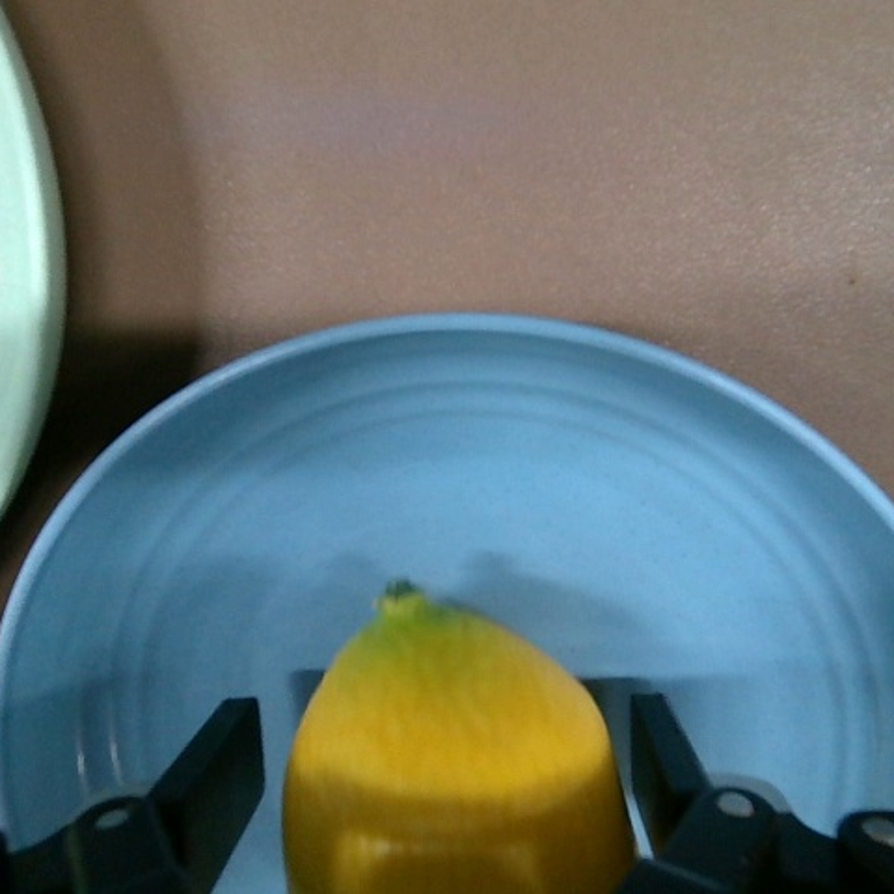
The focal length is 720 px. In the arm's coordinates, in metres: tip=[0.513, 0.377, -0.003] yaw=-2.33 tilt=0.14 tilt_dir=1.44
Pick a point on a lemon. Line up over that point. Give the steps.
Lemon: pixel (449, 764)
Going straight down, the gripper lands at: (448, 707)
Error right in the image ≈ 0.009 m
Error up in the image ≈ 0.024 m, ignoring height (the point only appears below the landing spot because of the viewpoint)
Image right, in the arm's axes = (cos(yaw), sin(yaw)) = (cos(-2.33), sin(-2.33)) = (-0.688, -0.725)
Image up, in the arm's axes = (-sin(yaw), cos(yaw)) = (0.725, -0.688)
Move = error right * image right + error up * image up = 0.009 * (-0.688, -0.725) + 0.024 * (0.725, -0.688) = (0.011, -0.023) m
New position = tip + move = (0.513, 0.377) + (0.011, -0.023) = (0.524, 0.354) m
Distance to move = sqrt(0.011^2 + (-0.023)^2) = 0.025 m
Lined up to begin with (within 0.02 m)? 0.025 >= 0.02, so no
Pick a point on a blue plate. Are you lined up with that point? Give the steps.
Blue plate: pixel (570, 479)
Going straight down, the gripper lands at: (448, 707)
Error right in the image ≈ 0.027 m
Error up in the image ≈ 0.057 m
Image right, in the arm's axes = (cos(yaw), sin(yaw)) = (cos(-2.33), sin(-2.33)) = (-0.688, -0.725)
Image up, in the arm's axes = (-sin(yaw), cos(yaw)) = (0.725, -0.688)
Move = error right * image right + error up * image up = 0.027 * (-0.688, -0.725) + 0.057 * (0.725, -0.688) = (0.023, -0.059) m
New position = tip + move = (0.513, 0.377) + (0.023, -0.059) = (0.536, 0.318) m
Distance to move = sqrt(0.023^2 + (-0.059)^2) = 0.063 m
Lined up (within 0.02 m)? 0.063 >= 0.02, so no
